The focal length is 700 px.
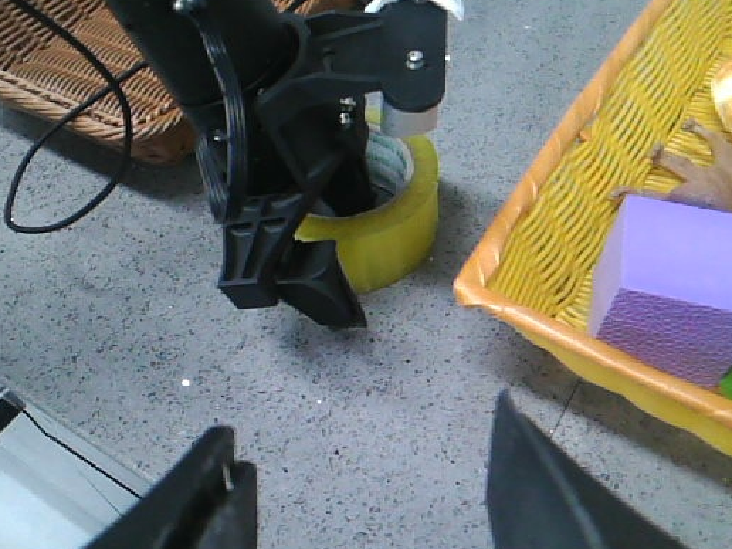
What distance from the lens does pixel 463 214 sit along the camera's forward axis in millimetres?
437

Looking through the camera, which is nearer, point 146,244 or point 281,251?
point 281,251

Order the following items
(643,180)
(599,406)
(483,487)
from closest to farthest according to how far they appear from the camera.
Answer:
1. (483,487)
2. (599,406)
3. (643,180)

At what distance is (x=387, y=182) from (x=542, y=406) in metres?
0.16

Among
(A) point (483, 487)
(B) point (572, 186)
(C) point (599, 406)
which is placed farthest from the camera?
(B) point (572, 186)

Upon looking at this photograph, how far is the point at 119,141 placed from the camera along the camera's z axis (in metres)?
0.41

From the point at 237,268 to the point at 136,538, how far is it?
220 millimetres

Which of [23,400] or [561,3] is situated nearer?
[23,400]

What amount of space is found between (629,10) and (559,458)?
0.55m

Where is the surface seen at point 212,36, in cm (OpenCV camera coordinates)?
(-5.8, -9.0, 26.4)

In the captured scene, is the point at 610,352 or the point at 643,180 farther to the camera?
the point at 643,180

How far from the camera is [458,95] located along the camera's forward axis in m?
0.51

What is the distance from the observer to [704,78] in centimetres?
48.2

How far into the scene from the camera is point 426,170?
0.39 m

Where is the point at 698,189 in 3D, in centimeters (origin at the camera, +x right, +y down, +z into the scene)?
(17.7, -4.5, 37.8)

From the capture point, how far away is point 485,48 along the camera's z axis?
542 mm

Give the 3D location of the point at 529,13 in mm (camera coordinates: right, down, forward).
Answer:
(131, -209, 569)

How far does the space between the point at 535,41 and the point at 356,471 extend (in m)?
0.37

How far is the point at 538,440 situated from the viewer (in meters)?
0.10

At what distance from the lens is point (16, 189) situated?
17.65 inches

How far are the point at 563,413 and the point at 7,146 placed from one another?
16.35 inches

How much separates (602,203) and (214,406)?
23.9 cm

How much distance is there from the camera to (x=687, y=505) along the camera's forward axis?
0.32 meters
